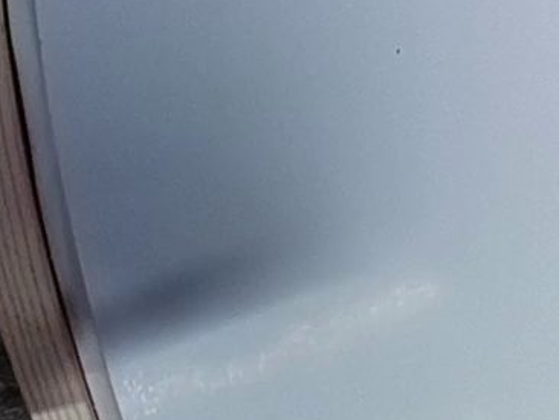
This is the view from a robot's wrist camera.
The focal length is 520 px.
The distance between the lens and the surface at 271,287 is 136 mm.
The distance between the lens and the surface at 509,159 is 157 mm.
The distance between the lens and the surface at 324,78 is 131 mm.
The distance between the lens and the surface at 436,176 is 148 mm.
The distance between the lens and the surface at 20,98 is 101 mm.
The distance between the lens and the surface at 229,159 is 126 mm.
